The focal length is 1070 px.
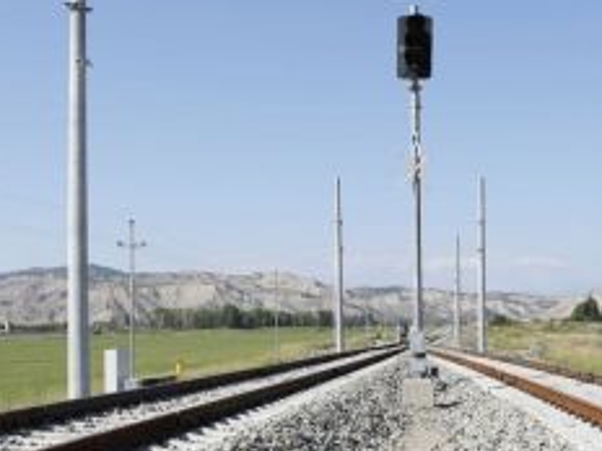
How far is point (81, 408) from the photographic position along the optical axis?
17361 mm

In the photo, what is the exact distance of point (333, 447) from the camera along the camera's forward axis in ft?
50.9

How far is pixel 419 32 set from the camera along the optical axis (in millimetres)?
20230

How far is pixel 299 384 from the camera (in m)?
26.5

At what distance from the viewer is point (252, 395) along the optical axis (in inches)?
826

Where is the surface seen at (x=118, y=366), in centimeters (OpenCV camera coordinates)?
(-402, 317, 2435)

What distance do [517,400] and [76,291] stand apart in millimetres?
9665

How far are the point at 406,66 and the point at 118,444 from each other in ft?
34.3

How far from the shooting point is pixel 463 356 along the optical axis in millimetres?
51746

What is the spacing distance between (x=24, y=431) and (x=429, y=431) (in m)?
8.04

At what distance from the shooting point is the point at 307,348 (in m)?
77.6

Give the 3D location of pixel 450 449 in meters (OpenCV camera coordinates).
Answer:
(2.40, 3.63, 16.98)

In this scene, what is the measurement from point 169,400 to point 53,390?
19.8m

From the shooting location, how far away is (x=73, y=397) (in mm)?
18125

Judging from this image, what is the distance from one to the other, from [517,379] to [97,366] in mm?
48541

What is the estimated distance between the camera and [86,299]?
18.4 meters

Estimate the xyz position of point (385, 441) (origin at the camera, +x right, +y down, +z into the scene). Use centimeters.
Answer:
(142, 366, 1786)
